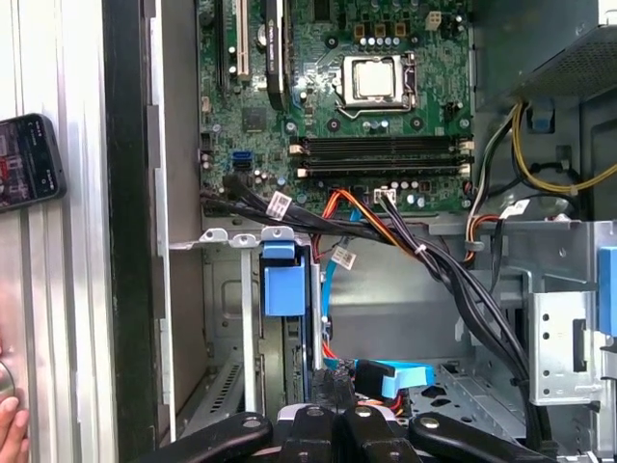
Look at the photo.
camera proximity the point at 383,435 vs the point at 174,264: the point at 383,435
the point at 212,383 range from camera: 335 millimeters
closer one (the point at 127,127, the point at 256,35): the point at 127,127
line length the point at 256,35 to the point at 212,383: 311 millimeters
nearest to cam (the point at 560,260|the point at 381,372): the point at 381,372
